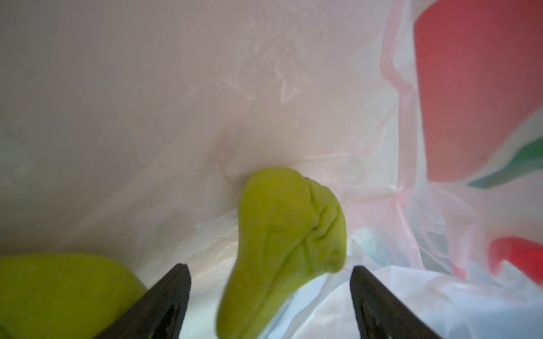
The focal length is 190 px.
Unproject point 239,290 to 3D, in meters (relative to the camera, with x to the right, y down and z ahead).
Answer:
(-0.014, 0.053, 0.089)

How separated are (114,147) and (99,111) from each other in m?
0.01

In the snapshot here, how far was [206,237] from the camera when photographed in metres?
0.12

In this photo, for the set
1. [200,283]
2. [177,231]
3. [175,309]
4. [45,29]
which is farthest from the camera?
[200,283]

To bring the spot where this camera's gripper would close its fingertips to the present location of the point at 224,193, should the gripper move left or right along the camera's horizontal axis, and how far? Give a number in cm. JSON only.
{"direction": "left", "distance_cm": 2.8}

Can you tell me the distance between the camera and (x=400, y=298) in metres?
0.22

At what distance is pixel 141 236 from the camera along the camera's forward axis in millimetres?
99

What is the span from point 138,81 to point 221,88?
35 millimetres

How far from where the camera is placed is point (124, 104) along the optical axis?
3.11 inches

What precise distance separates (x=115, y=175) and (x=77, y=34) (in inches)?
1.99

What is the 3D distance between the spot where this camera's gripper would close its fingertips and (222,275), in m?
0.06

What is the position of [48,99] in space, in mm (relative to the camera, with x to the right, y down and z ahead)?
(-79, -23, 67)

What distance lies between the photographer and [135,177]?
0.09 meters

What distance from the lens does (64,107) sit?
0.07 metres

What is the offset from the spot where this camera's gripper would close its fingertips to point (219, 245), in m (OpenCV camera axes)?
(-0.035, -0.002, 0.032)

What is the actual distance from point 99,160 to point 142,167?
0.01 meters

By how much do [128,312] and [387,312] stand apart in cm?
8.9

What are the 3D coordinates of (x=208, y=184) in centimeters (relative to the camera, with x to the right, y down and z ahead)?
(-3.6, 0.9, 11.0)

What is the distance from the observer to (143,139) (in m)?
0.09

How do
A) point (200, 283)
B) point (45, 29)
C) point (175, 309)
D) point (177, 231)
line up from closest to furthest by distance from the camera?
point (45, 29), point (175, 309), point (177, 231), point (200, 283)

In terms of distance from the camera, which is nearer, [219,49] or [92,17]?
[92,17]

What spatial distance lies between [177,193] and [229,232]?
4.4 centimetres

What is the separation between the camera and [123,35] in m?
0.07

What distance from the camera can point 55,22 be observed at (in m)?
0.06

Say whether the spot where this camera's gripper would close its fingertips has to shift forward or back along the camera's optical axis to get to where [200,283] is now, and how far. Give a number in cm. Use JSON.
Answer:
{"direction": "forward", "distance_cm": 3.4}

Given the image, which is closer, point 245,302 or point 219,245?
point 245,302

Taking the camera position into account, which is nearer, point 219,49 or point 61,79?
point 61,79
